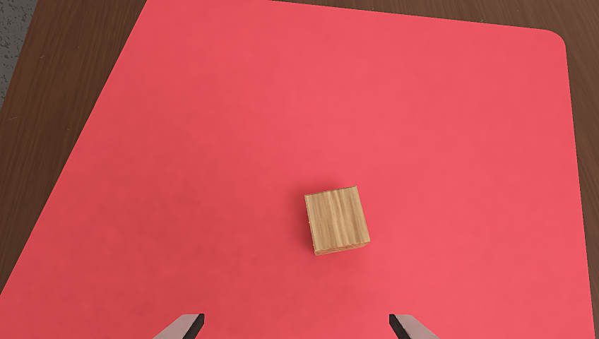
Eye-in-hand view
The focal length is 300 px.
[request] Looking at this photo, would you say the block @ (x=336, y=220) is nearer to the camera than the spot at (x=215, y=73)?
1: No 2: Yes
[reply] 2: Yes
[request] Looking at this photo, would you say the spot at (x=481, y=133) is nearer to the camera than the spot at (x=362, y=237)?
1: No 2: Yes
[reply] 1: No
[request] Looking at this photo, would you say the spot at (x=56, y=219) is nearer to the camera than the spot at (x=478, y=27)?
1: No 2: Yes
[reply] 2: Yes
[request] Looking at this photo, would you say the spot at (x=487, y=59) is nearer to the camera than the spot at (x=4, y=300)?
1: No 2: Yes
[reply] 1: No
